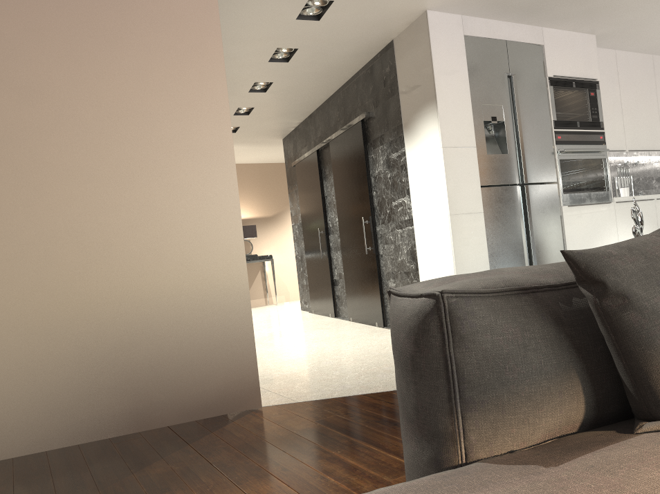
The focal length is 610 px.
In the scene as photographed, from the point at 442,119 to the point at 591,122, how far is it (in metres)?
1.70

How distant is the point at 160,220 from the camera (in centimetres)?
318

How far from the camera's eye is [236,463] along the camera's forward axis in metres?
2.40

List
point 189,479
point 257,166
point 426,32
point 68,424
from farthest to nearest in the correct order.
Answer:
point 257,166, point 426,32, point 68,424, point 189,479

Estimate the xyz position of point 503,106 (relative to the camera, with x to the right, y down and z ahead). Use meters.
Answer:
(1.39, -1.13, 4.76)

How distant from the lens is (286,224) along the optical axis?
1110 cm

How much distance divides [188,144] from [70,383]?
1.28 m

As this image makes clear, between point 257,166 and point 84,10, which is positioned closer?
point 84,10

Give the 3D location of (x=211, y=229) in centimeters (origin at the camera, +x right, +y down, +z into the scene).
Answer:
(-61, -9, 325)

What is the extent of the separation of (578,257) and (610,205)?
4.80 m

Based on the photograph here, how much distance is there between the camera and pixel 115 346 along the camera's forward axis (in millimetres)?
3097

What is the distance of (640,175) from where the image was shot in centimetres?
639

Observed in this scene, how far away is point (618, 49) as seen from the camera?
5812 millimetres

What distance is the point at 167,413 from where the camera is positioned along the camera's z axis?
124 inches

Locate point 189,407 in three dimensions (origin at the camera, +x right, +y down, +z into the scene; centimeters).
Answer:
(-70, 81, 318)

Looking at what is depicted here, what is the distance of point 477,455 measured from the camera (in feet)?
3.45

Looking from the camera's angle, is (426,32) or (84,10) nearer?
(84,10)

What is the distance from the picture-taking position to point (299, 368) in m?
4.26

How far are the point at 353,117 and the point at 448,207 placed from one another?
2.05 metres

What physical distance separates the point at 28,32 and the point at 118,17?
41 centimetres

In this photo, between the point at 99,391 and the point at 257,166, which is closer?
the point at 99,391

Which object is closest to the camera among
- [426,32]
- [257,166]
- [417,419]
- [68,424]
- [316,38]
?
[417,419]

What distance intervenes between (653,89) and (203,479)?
595 cm
